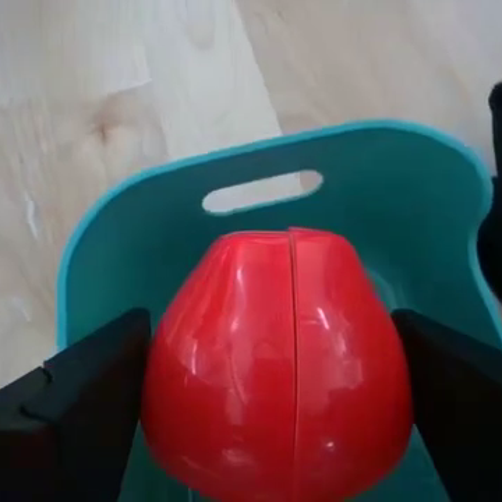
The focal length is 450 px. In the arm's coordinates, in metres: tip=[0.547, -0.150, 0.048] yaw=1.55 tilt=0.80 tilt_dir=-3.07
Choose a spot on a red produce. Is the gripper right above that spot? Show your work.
Red produce: pixel (274, 364)
Spot straight below the gripper: (278, 334)
Error right in the picture ≈ -0.001 m
Error up in the picture ≈ -0.013 m
Picture right, in the arm's axes = (cos(yaw), sin(yaw)) = (cos(1.55), sin(1.55)) = (0.021, 1.000)
Picture up, in the arm's axes = (-sin(yaw), cos(yaw)) = (-1.000, 0.021)
Move = error right × picture right + error up × picture up = -0.001 × (0.021, 1.000) + (-0.013) × (-1.000, 0.021) = (0.013, -0.001) m
Goal = tip + move = (0.547, -0.150) + (0.013, -0.001) = (0.560, -0.151) m
Length of the move = √(0.013² + (-0.001)²) = 0.013 m
Lined up (within 0.02 m)? 0.013 < 0.02, so yes
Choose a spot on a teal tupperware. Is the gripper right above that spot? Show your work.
Teal tupperware: pixel (141, 229)
Spot straight below the gripper: (278, 334)
Error right in the picture ≈ -0.035 m
Error up in the picture ≈ 0.028 m
Picture right, in the arm's axes = (cos(yaw), sin(yaw)) = (cos(1.55), sin(1.55)) = (0.021, 1.000)
Picture up, in the arm's axes = (-sin(yaw), cos(yaw)) = (-1.000, 0.021)
Move = error right × picture right + error up × picture up = -0.035 × (0.021, 1.000) + 0.028 × (-1.000, 0.021) = (-0.029, -0.034) m
Goal = tip + move = (0.547, -0.150) + (-0.029, -0.034) = (0.518, -0.184) m
Length of the move = √((-0.029)² + (-0.034)²) = 0.045 m
Lined up (within 0.02 m)? 0.045 ≥ 0.02, so no
